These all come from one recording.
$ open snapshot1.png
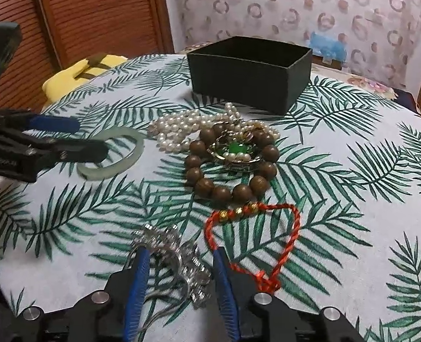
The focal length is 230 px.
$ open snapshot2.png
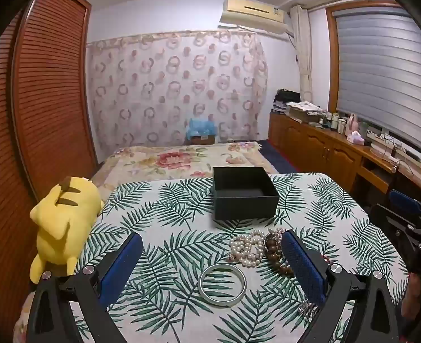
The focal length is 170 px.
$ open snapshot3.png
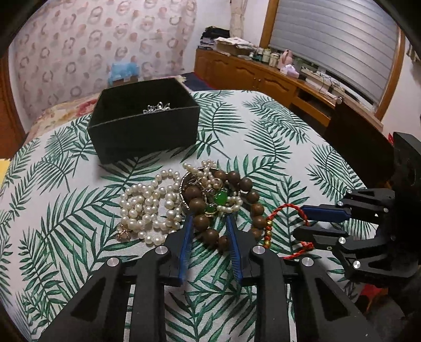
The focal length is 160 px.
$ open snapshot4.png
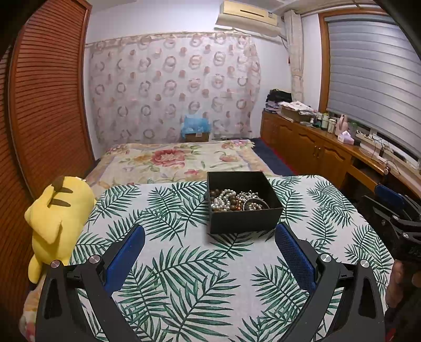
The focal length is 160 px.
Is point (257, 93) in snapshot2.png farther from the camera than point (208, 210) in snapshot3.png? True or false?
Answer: true
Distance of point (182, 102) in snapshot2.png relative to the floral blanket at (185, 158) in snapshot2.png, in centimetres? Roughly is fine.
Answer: about 106 cm
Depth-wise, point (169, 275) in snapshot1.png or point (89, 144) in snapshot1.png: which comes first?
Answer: point (169, 275) in snapshot1.png
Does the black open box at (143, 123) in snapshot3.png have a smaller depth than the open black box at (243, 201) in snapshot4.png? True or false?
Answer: true
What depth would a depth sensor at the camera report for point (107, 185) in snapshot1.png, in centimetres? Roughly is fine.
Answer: about 18 cm
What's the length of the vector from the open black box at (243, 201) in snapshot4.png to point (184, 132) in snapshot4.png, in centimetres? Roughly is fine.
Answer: about 180 cm
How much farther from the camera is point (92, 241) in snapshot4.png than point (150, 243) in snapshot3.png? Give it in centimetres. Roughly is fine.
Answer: 11 cm
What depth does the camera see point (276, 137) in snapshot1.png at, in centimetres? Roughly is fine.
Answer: about 21 cm
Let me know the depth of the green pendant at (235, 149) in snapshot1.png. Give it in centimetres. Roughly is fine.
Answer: about 19 cm
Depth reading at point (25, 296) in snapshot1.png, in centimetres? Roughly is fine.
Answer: about 11 cm
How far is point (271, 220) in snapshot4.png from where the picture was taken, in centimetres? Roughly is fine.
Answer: about 27 cm
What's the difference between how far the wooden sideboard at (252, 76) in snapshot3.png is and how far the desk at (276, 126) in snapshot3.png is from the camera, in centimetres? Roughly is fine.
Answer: about 98 cm
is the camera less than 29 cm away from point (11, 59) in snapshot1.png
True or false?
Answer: false
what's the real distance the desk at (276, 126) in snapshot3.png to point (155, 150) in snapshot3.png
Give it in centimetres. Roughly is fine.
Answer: about 23 cm
